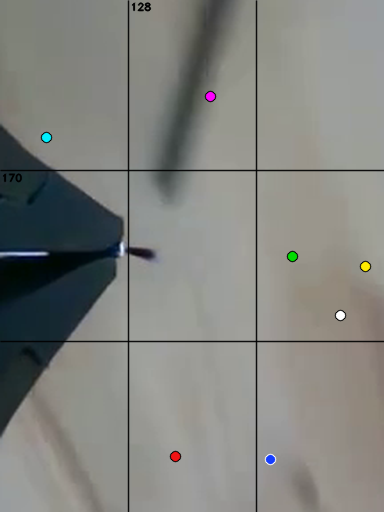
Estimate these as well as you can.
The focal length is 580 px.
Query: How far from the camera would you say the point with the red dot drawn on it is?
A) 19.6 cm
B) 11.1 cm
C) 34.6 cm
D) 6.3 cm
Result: A
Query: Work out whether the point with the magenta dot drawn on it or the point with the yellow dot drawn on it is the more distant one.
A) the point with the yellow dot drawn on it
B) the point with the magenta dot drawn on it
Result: A
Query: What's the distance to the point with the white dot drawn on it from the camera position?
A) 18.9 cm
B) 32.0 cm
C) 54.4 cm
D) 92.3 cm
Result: A
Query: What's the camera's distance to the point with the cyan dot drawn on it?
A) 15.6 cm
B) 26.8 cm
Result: A
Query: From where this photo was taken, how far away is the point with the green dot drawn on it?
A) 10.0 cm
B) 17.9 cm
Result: B
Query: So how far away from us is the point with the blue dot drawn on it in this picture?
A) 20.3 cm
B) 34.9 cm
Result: A
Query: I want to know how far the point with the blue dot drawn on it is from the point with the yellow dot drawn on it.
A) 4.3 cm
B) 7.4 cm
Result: B
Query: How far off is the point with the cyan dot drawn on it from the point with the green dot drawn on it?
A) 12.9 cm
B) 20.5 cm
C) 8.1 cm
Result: C
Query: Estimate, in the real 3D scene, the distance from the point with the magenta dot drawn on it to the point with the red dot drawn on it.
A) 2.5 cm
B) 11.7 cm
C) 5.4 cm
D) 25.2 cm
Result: B
